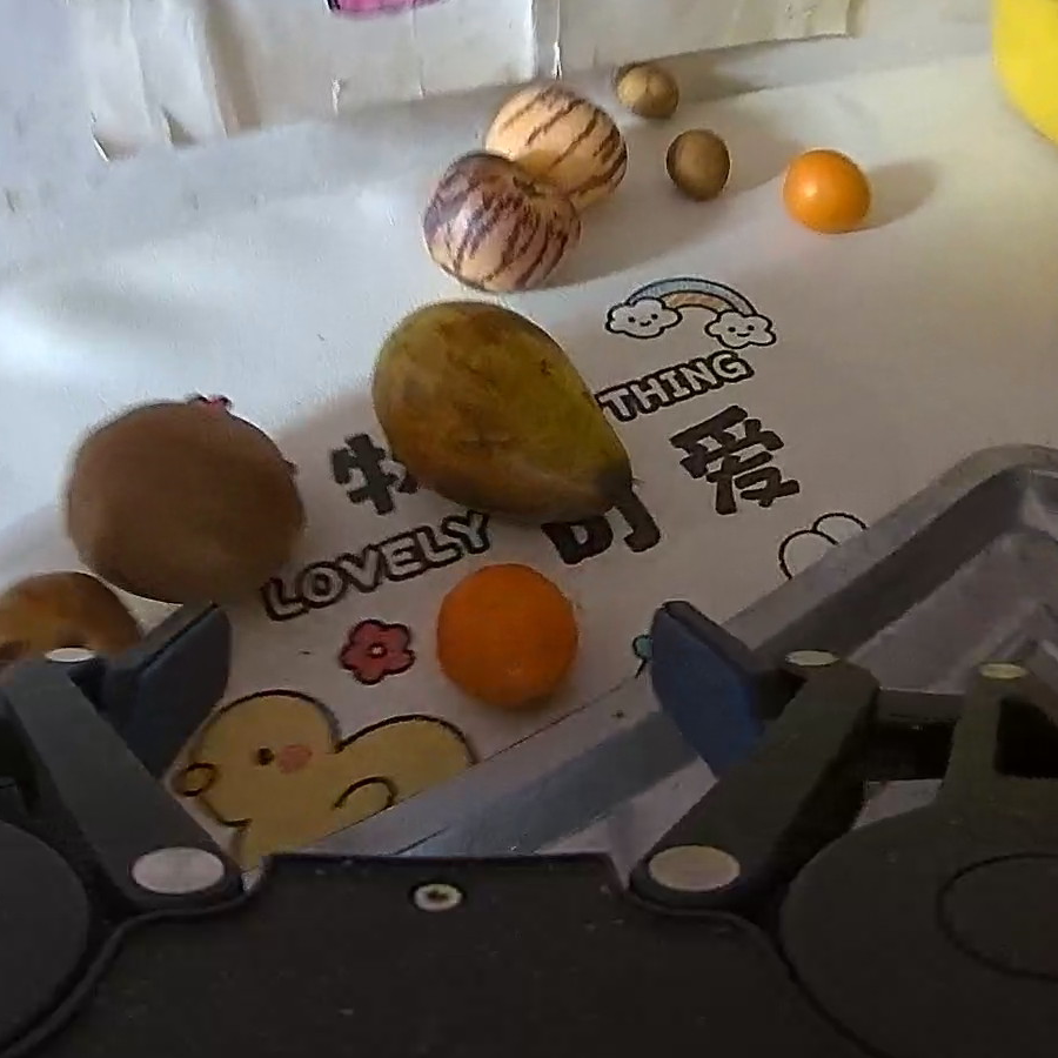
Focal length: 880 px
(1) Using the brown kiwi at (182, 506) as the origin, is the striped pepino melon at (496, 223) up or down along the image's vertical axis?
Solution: up
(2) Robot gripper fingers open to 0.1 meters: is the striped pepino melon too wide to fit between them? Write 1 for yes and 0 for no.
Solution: 0
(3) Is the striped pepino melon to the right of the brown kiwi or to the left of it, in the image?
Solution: right
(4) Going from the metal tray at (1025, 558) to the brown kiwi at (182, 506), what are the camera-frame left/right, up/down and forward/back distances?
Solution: left: 0.221 meters, up: 0.019 meters, back: 0.001 meters
